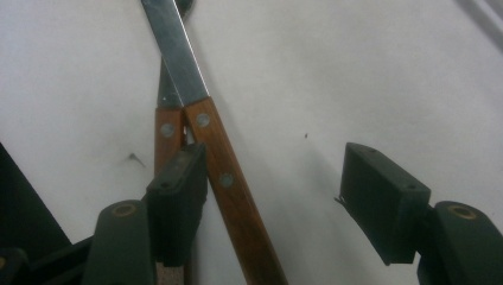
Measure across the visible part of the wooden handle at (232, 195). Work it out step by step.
True size ~ 1.5 cm
Opposite edges: (217, 203), (248, 189)
Size in pixels = sqrt((248 - 217)**2 + (203 - 189)**2) = 34 px
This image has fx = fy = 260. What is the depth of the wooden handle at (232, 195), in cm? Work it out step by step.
Depth = focal length * true size / size in pixels = 260 * 1.5 / 34 = 11.5 cm
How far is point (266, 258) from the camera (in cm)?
11.1
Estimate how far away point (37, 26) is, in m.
0.128
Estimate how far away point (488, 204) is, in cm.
12.1
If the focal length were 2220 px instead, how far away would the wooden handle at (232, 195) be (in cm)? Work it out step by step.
Depth = focal length * true size / size in pixels = 2220 * 1.5 / 34 = 97.9 cm
